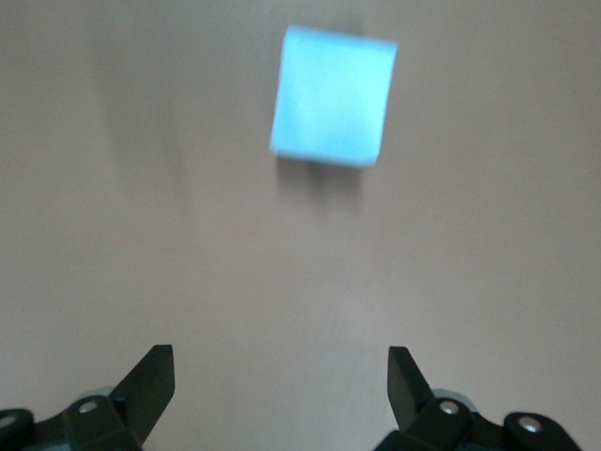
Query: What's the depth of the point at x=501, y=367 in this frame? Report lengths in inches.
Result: 11.2
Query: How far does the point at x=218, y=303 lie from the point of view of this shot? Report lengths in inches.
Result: 10.7
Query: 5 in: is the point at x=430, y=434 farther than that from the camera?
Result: No.
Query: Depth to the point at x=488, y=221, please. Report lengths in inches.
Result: 10.5
